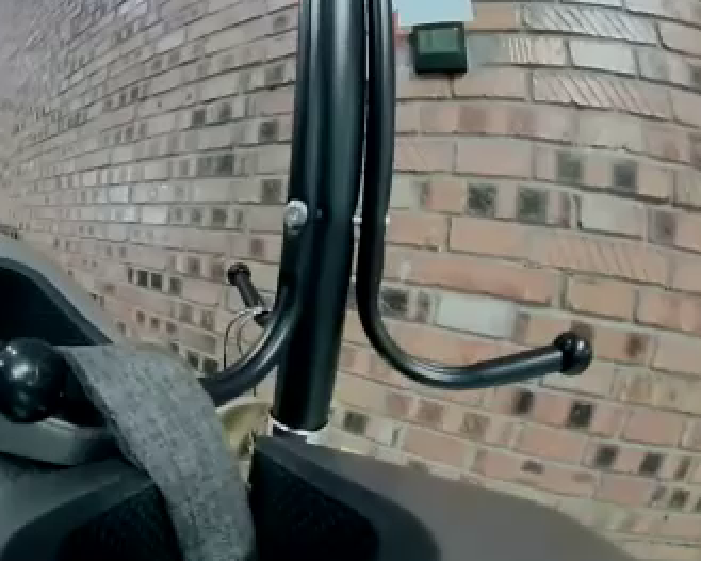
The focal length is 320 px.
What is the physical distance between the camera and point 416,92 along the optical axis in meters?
0.522

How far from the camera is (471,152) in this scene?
512 millimetres

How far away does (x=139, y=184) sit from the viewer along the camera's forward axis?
727 mm

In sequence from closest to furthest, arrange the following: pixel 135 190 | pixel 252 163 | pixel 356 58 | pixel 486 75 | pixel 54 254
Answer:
pixel 356 58 → pixel 486 75 → pixel 252 163 → pixel 135 190 → pixel 54 254

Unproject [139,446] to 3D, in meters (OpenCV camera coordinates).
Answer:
(-0.047, 0.041, 0.060)

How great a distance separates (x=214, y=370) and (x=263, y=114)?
0.587m

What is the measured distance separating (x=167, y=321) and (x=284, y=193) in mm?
464

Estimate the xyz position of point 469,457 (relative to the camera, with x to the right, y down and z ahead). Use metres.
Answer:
(0.224, 0.302, 0.547)

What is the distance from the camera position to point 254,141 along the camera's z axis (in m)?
0.610

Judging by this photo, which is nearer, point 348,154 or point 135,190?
point 348,154

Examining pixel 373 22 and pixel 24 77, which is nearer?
pixel 373 22

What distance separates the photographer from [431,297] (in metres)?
0.551

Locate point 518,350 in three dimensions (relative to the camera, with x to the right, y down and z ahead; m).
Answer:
(0.270, 0.107, 0.518)

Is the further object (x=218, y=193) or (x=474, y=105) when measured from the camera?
(x=218, y=193)

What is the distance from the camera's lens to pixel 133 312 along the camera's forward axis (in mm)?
780

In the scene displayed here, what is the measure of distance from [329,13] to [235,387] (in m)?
0.176

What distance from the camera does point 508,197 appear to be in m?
0.505

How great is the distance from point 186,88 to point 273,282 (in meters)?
0.538

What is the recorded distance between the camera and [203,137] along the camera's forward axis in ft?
2.132

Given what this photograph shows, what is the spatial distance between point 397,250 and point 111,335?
48.8 cm

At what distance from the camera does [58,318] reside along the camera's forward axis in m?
0.100

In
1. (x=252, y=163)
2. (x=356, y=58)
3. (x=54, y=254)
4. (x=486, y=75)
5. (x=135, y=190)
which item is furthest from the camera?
(x=54, y=254)

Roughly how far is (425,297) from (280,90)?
47.5 centimetres
